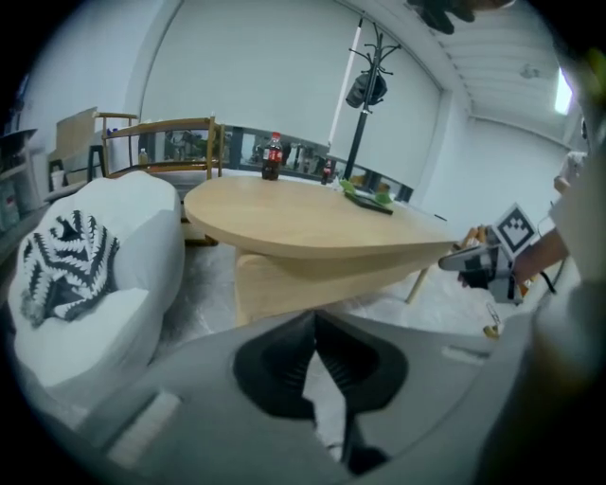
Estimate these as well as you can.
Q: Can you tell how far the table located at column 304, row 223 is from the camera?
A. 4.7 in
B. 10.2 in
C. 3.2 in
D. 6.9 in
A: D.
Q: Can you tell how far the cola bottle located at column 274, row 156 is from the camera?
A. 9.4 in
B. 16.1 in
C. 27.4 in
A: B.
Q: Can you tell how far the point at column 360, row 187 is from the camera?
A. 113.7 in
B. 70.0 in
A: B.
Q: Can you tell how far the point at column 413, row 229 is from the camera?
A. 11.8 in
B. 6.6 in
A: A.
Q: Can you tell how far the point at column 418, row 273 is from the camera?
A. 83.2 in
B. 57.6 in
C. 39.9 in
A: C.
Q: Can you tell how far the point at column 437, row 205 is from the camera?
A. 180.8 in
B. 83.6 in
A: B.
